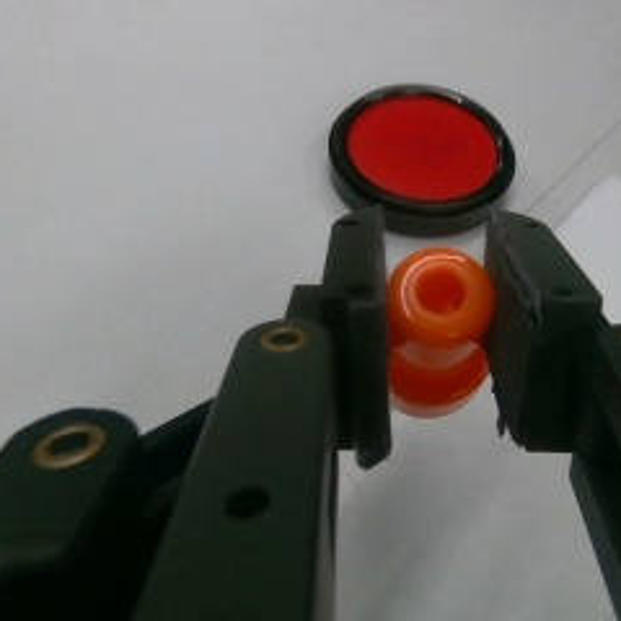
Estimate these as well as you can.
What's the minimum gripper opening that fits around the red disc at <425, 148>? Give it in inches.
2.2 inches or so.
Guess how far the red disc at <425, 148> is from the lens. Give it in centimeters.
Roughly 20.6 centimeters.
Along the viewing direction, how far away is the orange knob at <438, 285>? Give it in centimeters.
It's roughly 10.5 centimeters from the lens.
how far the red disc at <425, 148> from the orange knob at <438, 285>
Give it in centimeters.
My estimate is 11.5 centimeters.
